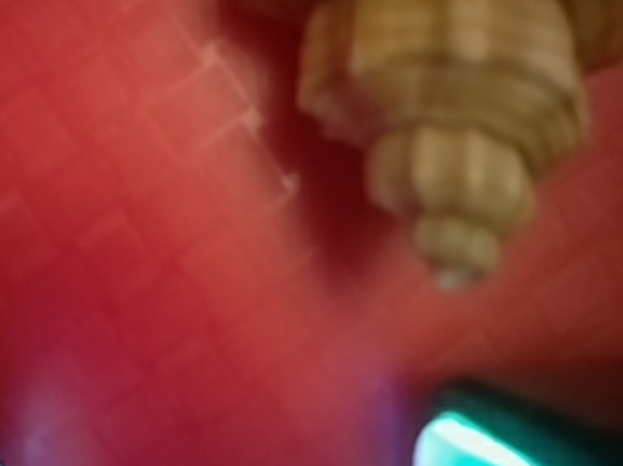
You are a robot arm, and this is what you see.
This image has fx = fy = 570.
Question: Give the depth of the spot at (166, 383) relative to the camera. Answer in cm. Round it.
Answer: 6 centimetres

Question: Give me the range from the camera to the spot at (101, 361). Answer in cm. Round it.
Answer: 6 centimetres

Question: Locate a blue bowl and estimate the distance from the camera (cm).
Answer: I don't see the blue bowl anywhere in the frame.

Question: Could you estimate how far the shell at (454, 33) is from the camera, in cm? Round it.
Answer: 4 centimetres

